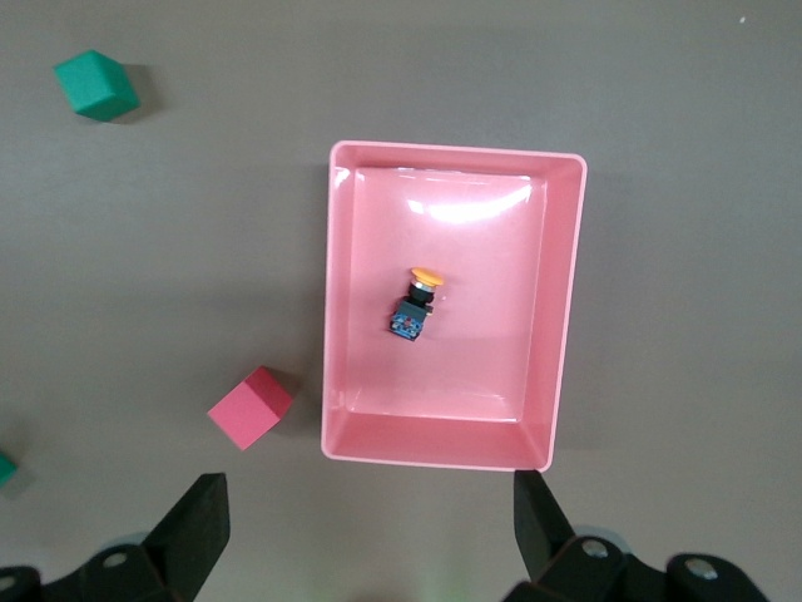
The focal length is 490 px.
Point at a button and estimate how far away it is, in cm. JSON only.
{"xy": [414, 305], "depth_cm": 54.8}
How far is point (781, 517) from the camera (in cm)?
61.0
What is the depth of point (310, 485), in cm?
62.6
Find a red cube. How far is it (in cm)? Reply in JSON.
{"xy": [252, 406], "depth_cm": 54.1}
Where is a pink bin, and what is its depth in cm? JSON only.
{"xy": [564, 315], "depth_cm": 47.3}
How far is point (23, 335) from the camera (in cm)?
60.3
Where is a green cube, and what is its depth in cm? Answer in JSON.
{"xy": [95, 85], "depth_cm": 49.9}
